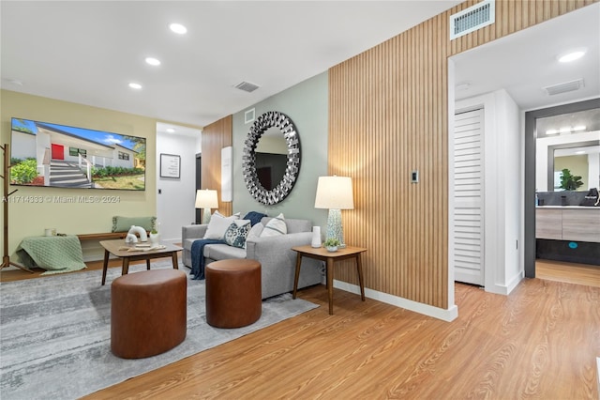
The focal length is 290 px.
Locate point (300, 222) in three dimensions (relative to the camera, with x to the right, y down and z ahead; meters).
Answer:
(0.01, 0.28, 3.73)

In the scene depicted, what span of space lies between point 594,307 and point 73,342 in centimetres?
461

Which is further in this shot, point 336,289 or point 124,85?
point 124,85

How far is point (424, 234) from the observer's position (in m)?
2.68

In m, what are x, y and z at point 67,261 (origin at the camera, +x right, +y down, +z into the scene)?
(-3.54, 0.93, 4.43)

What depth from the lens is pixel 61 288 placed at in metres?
3.42

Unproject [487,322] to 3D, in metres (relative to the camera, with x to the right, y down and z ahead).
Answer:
(1.63, 1.06, 2.53)

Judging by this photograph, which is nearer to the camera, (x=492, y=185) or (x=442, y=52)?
(x=442, y=52)

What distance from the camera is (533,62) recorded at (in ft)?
8.88

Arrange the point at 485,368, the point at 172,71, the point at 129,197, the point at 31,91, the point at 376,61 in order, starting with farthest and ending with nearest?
1. the point at 129,197
2. the point at 31,91
3. the point at 172,71
4. the point at 376,61
5. the point at 485,368

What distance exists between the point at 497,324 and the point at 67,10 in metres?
4.58

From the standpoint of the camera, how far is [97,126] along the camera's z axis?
5121mm

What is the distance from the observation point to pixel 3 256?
4312 millimetres

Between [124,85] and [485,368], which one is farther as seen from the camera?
[124,85]

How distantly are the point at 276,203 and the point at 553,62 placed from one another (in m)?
3.41

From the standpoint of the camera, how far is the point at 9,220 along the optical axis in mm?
4402

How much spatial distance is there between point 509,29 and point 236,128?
13.5 ft

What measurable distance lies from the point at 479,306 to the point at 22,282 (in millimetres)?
5370

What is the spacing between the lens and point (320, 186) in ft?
10.3

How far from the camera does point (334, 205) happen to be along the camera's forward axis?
303cm

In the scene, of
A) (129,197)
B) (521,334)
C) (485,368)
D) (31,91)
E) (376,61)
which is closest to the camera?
(485,368)

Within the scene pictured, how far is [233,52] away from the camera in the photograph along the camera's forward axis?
10.5 feet

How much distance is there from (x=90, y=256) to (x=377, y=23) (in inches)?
222
